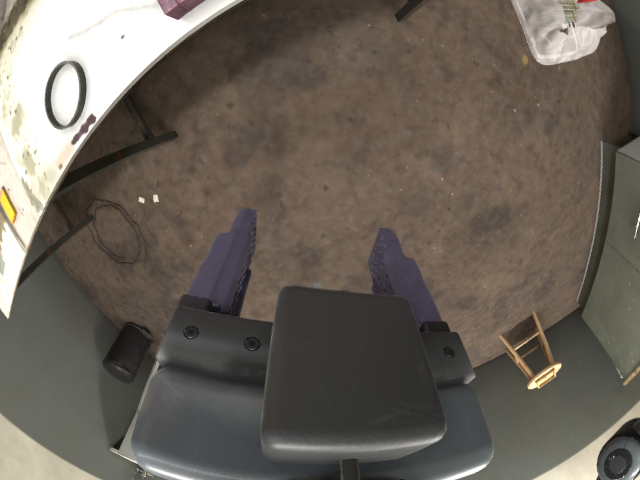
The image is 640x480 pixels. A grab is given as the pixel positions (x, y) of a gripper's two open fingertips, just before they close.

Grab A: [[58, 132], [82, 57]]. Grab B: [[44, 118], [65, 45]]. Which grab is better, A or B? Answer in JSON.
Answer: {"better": "A", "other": "slips"}

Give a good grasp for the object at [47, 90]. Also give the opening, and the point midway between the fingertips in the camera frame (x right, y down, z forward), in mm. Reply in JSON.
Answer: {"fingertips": [[66, 134], [69, 54]], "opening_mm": 90, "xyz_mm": [-268, -154, 144]}

